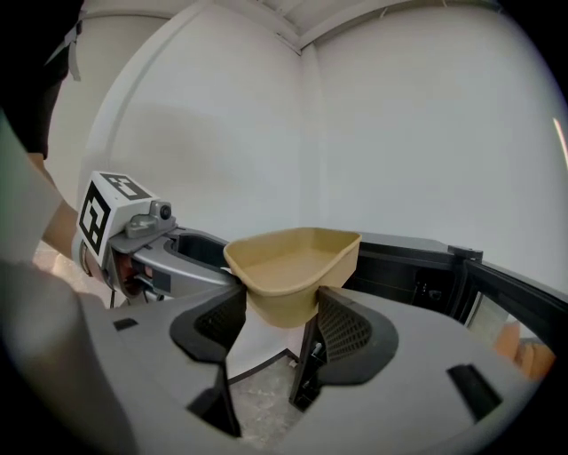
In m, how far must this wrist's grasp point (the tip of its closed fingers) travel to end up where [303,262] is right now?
0.06

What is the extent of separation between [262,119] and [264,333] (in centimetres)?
119.0

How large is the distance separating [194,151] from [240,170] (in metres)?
0.20

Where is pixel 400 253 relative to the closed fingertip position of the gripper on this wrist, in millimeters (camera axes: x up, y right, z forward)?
(-8, 250, 120)

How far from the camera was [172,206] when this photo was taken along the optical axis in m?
0.38

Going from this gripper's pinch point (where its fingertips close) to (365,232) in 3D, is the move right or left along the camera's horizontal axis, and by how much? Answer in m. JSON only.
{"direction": "right", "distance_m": 0.387}

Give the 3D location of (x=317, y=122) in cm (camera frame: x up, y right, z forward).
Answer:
(65.6, 20.9, 72.6)

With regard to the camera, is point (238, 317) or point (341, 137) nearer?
point (238, 317)

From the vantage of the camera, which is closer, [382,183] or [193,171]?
[193,171]

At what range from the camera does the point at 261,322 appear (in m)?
0.65

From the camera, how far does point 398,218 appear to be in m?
0.47

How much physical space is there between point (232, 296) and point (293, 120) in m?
0.97

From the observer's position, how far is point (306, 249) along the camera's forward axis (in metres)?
0.18

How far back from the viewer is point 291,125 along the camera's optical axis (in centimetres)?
72.4

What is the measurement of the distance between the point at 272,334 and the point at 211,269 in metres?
0.90

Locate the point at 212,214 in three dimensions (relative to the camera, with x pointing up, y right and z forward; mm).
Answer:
(38, -276, 478)

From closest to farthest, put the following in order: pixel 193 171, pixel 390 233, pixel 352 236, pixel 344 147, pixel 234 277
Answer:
pixel 234 277 → pixel 352 236 → pixel 193 171 → pixel 390 233 → pixel 344 147

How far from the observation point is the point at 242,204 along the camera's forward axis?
1.846 ft

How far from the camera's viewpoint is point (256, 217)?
2.010ft

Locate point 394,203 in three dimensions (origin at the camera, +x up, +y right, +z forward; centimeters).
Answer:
(9.0, 47.6, 48.4)

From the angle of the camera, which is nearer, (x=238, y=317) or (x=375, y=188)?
(x=238, y=317)

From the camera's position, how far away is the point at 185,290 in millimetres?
85

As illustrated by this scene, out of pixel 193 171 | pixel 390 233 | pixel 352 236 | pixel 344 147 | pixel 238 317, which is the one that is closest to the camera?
pixel 238 317

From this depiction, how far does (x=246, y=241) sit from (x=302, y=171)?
74.8cm

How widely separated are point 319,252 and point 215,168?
0.50m

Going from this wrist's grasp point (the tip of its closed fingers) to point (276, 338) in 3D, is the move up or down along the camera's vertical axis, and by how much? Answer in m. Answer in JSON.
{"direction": "down", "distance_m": 0.697}

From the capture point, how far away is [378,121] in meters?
0.49
